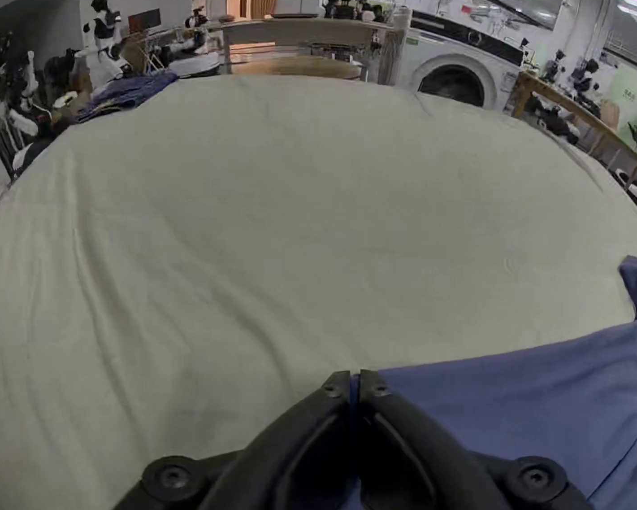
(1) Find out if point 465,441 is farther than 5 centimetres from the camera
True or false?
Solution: True.
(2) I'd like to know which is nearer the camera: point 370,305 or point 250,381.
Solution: point 250,381
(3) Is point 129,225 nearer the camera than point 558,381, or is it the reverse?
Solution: point 558,381
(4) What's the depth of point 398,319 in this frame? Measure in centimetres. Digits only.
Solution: 17.7
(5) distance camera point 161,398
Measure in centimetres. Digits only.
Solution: 13.3
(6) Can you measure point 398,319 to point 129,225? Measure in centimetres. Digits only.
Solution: 27.2
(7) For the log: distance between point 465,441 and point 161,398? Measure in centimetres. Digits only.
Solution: 19.1
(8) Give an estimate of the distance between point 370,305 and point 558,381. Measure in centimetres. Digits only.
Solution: 16.1
